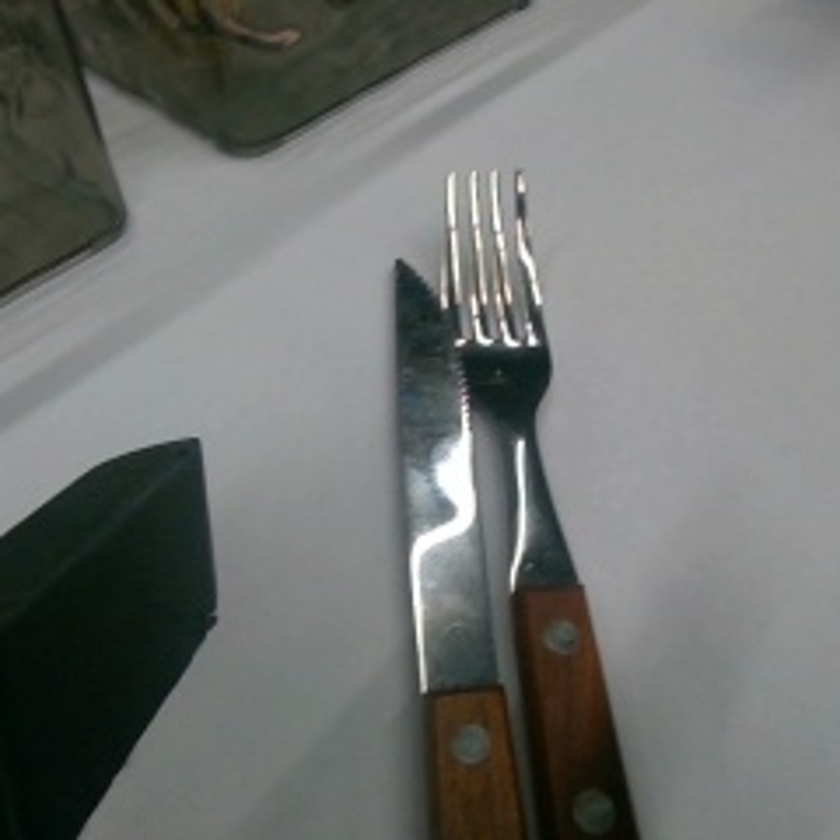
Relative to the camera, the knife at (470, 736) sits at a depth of 4.6 inches.
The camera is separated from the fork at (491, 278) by 7.7 inches.
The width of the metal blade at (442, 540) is 0.5 inches.
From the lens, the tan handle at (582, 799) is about 4.4 inches away.
